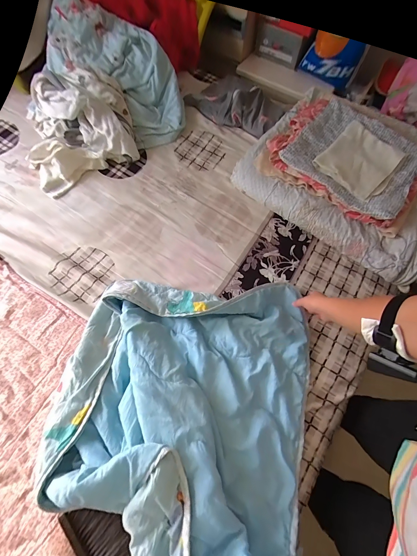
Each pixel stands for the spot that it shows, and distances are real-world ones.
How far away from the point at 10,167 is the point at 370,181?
1.151 m

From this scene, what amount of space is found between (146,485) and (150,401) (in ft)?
0.439

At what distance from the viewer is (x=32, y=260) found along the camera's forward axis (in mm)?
755

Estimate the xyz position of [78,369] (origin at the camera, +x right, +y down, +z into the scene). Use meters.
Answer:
(-0.289, 0.204, 0.583)

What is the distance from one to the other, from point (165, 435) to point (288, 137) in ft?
2.975

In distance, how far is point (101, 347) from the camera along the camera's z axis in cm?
62.1

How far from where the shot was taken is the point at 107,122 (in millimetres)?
850

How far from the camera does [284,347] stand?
66.8 cm

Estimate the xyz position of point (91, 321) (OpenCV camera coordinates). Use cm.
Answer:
(-28.4, 10.6, 63.6)

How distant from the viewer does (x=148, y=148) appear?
0.930 meters

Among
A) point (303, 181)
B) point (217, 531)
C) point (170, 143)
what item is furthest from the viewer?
point (170, 143)

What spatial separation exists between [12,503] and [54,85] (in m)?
1.148

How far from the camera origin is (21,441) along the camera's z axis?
578 mm

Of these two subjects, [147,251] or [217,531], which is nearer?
[217,531]

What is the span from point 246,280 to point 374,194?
438 mm

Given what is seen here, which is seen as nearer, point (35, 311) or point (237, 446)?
point (237, 446)

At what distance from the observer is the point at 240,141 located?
0.964 metres

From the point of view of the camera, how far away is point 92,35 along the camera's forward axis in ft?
2.978

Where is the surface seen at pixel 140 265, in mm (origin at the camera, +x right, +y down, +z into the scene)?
(-198, -38, 763)

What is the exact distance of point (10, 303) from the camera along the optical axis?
697 millimetres

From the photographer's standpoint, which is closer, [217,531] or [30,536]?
[217,531]

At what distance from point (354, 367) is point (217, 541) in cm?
47.4

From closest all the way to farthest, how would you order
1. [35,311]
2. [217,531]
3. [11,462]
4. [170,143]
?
[217,531] → [11,462] → [35,311] → [170,143]
